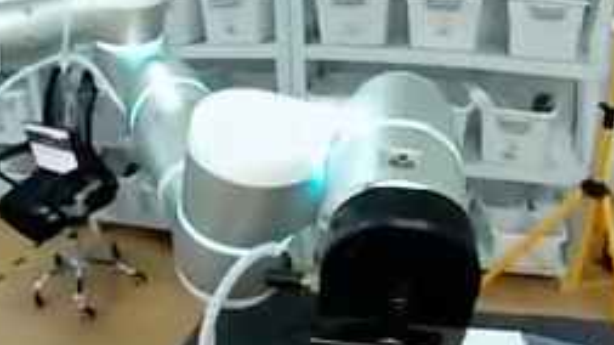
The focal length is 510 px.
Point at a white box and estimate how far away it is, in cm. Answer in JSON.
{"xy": [353, 10], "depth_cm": 173.5}
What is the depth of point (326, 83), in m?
2.06
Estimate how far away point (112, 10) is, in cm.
55.8
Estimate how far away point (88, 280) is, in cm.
211.5
